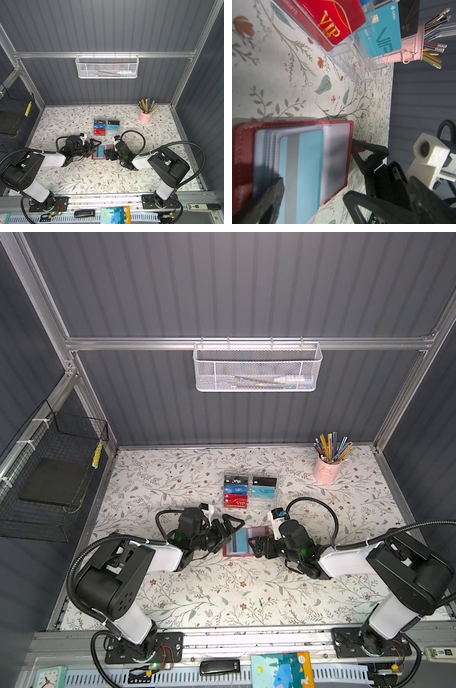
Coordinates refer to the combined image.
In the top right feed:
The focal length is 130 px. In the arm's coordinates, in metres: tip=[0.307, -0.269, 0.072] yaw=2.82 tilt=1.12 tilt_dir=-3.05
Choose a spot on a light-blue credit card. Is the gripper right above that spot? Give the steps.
Light-blue credit card: at (309, 164)
Where the gripper would land: (300, 169)
Gap right in the image ≈ 0.010 m
Gap up in the image ≈ 0.000 m
Image right, in the arm's axes = (cos(yaw), sin(yaw)) = (cos(2.82), sin(2.82)) = (-0.949, 0.316)
Image up, in the arm's axes = (-sin(yaw), cos(yaw)) = (-0.316, -0.949)
Move = gap right × image right + gap up × image up = 0.010 × (-0.949, 0.316) + 0.000 × (-0.316, -0.949) = (-0.009, 0.003) m
Goal = tip + move = (0.307, -0.269) + (-0.009, 0.003) = (0.298, -0.266) m
Distance to move = √((-0.009)² + 0.003²) = 0.009 m
Lined up (within 0.02 m)? 0.009 < 0.02, so yes
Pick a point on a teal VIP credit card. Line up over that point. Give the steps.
Teal VIP credit card: at (380, 37)
Where the gripper would land: (300, 169)
Gap right in the image ≈ 0.118 m
Gap up in the image ≈ 0.145 m
Image right, in the arm's axes = (cos(yaw), sin(yaw)) = (cos(2.82), sin(2.82)) = (-0.949, 0.316)
Image up, in the arm's axes = (-sin(yaw), cos(yaw)) = (-0.316, -0.949)
Move = gap right × image right + gap up × image up = 0.118 × (-0.949, 0.316) + 0.145 × (-0.316, -0.949) = (-0.158, -0.100) m
Goal = tip + move = (0.307, -0.269) + (-0.158, -0.100) = (0.149, -0.369) m
Distance to move = √((-0.158)² + (-0.100)²) = 0.187 m
Lined up already (within 0.02 m)? 0.187 ≥ 0.02, so no
